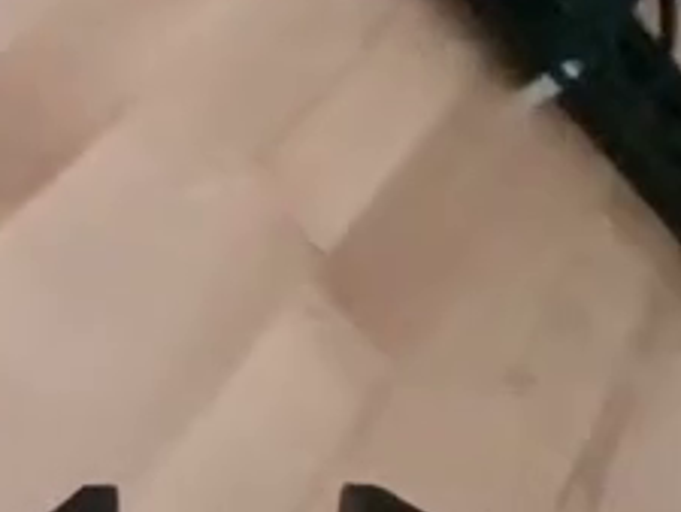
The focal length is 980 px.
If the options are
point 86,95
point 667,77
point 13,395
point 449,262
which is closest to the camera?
point 13,395

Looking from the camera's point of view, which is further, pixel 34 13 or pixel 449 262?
pixel 449 262

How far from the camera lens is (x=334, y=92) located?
43.8cm

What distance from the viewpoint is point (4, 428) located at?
28.3cm

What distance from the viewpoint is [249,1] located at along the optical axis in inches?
16.86

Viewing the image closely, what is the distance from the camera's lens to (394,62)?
0.472 m

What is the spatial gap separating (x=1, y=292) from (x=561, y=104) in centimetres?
32.9

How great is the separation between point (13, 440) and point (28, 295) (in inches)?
1.95

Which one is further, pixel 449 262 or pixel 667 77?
pixel 667 77

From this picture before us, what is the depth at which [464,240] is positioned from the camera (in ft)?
1.484

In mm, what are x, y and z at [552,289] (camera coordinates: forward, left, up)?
(477, -92, -16)

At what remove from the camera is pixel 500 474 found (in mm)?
410

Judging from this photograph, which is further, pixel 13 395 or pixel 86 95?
pixel 86 95

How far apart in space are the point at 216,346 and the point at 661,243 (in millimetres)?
286

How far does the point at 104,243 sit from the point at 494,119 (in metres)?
0.233

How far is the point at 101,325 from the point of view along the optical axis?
320 millimetres

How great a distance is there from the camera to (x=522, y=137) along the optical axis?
1.671 ft

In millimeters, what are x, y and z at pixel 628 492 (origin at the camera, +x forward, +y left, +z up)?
(454, -121, -104)

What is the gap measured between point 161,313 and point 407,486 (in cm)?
11.5

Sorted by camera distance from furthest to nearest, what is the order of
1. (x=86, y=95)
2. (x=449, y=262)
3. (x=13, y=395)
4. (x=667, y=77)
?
(x=667, y=77), (x=449, y=262), (x=86, y=95), (x=13, y=395)

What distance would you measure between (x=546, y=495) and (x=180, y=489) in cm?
17.3

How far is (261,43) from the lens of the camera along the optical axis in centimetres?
42.2

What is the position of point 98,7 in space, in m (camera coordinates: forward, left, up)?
(0.375, 0.093, 0.095)
